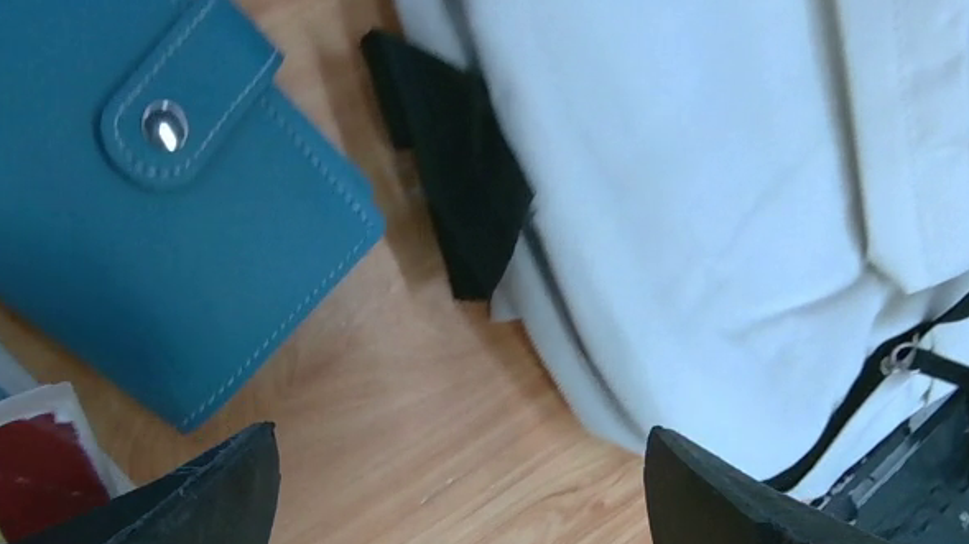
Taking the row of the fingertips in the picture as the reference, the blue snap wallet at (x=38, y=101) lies above it.
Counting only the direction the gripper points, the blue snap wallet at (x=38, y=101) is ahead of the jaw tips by 4.7 centimeters.
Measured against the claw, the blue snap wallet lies left.
